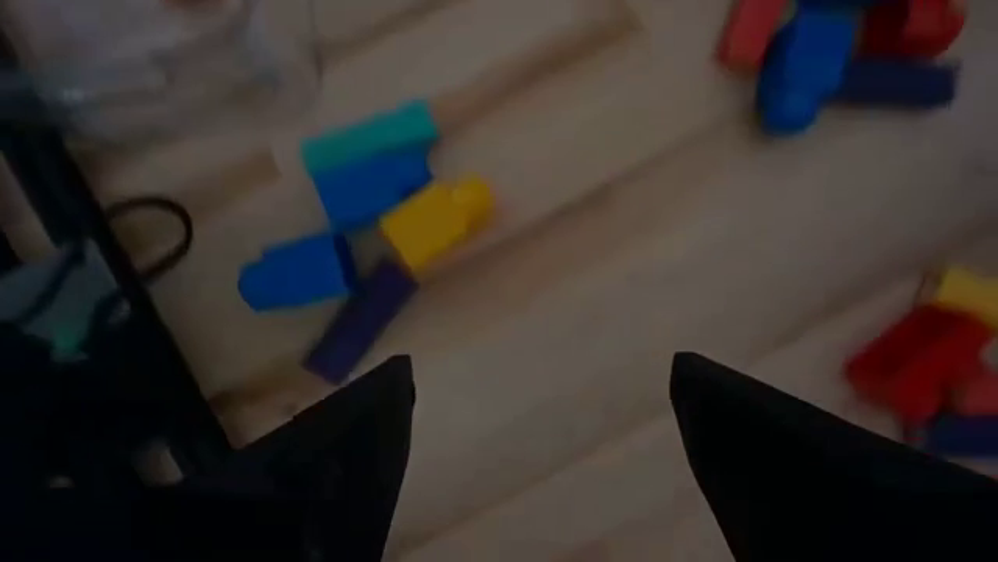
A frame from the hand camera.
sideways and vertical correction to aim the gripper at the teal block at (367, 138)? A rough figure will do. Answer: 83 mm left, then 38 mm up.
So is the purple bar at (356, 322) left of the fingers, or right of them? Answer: Left.
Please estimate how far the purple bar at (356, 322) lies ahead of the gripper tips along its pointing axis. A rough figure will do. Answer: Approx. 164 mm.
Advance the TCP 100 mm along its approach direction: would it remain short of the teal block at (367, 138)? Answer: Yes.
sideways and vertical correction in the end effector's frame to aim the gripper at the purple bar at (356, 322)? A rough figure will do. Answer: 93 mm left, then 61 mm down.
